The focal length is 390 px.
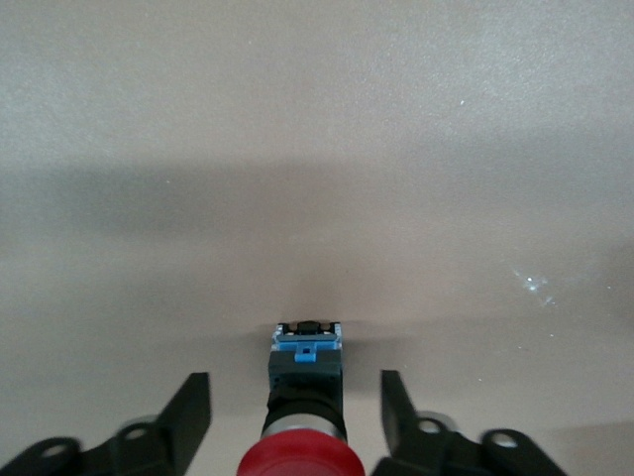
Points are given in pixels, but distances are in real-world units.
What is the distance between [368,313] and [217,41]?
0.428ft

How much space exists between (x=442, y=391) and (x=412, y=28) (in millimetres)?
164

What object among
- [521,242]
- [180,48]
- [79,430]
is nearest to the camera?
[180,48]

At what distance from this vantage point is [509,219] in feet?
0.549

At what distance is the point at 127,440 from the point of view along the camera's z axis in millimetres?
107

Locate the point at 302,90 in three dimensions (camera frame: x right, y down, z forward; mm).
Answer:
(-7, -60, 152)

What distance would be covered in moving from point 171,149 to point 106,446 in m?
0.108

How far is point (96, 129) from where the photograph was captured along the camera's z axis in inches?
6.10

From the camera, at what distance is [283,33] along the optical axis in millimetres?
146

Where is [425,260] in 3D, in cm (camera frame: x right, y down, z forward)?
(4.7, 0.8, 17.2)

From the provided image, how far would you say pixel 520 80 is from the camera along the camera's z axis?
152 mm

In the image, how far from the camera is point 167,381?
7.35 inches

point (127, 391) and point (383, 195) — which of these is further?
point (127, 391)

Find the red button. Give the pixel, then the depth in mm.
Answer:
(304, 397), 140 mm

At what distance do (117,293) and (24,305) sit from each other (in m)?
0.044

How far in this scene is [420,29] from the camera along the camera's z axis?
0.481 ft

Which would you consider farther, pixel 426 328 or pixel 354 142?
pixel 426 328

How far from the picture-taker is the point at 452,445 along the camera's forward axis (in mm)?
106
